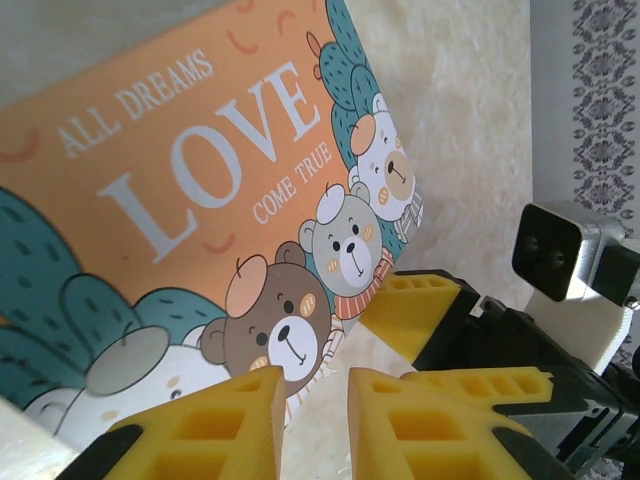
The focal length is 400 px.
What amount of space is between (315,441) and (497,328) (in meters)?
0.139

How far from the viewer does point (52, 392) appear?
9.3 centimetres

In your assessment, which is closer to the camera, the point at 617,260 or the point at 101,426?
the point at 101,426

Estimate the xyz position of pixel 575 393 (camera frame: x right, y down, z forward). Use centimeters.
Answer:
(10.6, 6.1, 15.7)

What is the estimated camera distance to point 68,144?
9.5 cm

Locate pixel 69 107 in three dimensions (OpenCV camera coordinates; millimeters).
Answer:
(-59, -33, 94)

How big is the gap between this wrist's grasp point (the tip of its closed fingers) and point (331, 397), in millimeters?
192

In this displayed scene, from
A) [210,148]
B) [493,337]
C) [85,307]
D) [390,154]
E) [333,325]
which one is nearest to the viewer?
[85,307]

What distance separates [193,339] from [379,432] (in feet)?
0.240

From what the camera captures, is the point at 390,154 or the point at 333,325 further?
the point at 390,154

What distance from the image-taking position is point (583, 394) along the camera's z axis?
15.7 centimetres

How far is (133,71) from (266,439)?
0.318ft

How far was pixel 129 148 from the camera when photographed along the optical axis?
0.342 ft

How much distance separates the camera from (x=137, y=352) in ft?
0.351

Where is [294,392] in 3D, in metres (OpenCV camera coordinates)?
(-0.007, 0.056, 0.147)

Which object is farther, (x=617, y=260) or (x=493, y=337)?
(x=493, y=337)

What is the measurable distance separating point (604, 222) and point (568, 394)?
8.0cm

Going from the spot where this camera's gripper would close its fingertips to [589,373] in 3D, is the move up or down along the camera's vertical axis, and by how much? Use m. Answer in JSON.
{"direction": "down", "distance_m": 0.026}

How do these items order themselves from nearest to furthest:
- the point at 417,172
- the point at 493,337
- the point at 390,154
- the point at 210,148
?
the point at 210,148, the point at 390,154, the point at 493,337, the point at 417,172

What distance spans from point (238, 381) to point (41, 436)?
0.126 m

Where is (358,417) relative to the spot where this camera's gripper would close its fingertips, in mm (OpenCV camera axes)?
(8, -1, -19)

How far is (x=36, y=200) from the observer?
0.296 feet

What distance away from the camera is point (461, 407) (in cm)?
7.1

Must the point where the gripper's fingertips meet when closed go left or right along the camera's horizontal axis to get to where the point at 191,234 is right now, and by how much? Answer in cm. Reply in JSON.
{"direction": "left", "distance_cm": 3.7}

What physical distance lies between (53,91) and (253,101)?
0.059 metres

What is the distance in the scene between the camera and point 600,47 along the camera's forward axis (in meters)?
0.541

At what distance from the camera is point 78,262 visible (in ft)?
0.317
